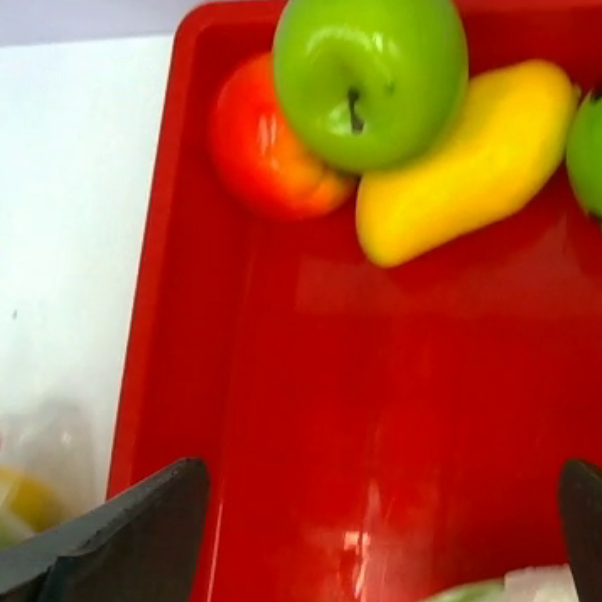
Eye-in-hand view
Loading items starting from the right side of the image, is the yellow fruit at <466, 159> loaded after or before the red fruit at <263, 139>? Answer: before
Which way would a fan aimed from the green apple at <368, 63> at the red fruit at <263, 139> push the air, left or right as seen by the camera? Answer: left
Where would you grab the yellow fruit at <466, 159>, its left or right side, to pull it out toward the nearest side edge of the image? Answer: right
